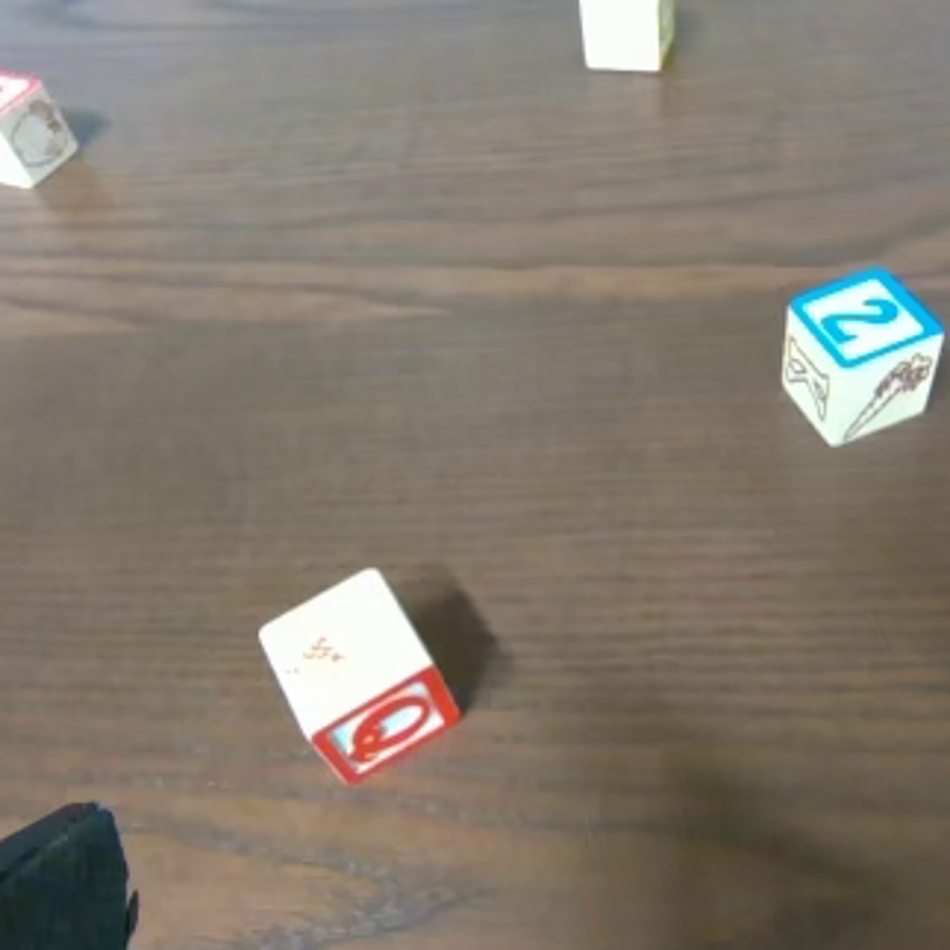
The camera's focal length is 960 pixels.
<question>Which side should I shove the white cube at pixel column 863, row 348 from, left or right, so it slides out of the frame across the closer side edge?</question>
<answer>left</answer>
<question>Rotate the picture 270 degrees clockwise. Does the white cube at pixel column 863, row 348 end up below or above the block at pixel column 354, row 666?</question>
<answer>above</answer>
